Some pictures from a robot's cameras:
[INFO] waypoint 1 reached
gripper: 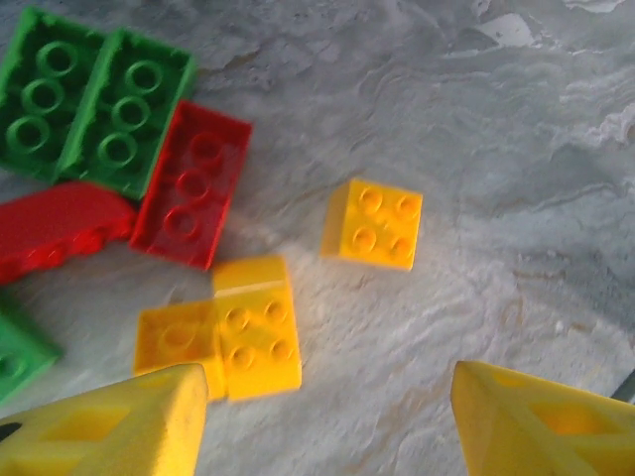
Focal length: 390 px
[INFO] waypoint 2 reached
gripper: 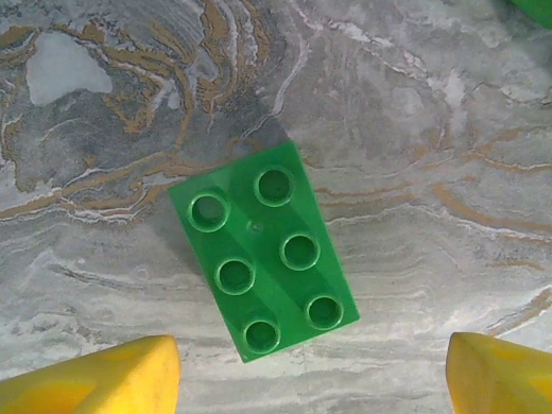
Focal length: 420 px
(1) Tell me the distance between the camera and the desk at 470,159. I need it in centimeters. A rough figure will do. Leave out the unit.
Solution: 11
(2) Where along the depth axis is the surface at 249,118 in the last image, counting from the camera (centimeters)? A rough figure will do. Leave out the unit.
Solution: 11
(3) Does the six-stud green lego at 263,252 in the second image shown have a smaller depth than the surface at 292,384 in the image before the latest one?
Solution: Yes
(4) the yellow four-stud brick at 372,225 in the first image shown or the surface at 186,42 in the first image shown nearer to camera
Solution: yellow four-stud brick at 372,225 in the first image shown
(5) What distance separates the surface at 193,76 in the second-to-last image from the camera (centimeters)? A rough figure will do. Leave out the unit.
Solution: 17
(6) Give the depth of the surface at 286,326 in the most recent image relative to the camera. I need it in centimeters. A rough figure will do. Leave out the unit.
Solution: 10
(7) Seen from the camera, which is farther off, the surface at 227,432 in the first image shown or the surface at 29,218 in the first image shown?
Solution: surface at 227,432 in the first image shown
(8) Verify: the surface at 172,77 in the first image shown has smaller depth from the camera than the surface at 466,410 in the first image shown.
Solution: No
